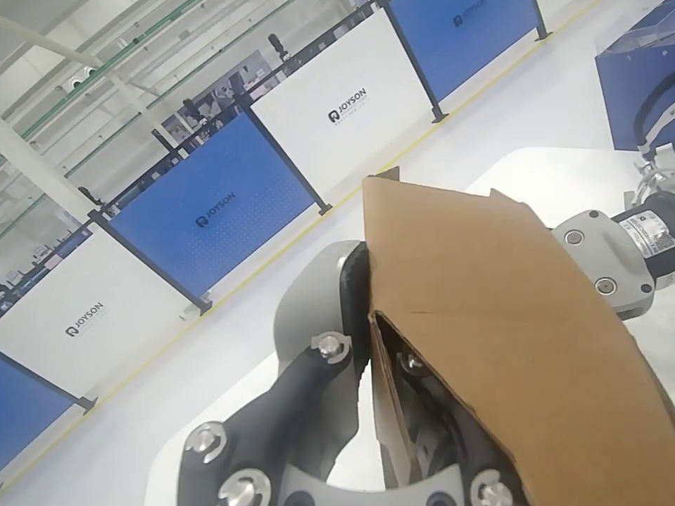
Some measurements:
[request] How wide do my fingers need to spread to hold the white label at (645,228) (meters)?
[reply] I'd estimate 0.022 m.
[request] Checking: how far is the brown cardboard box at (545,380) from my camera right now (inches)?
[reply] Somewhere near 3.0 in.
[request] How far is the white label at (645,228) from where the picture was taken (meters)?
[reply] The camera is 0.206 m from the white label at (645,228).
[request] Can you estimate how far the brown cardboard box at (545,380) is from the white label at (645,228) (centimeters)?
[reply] Best guess: 19.2 cm.
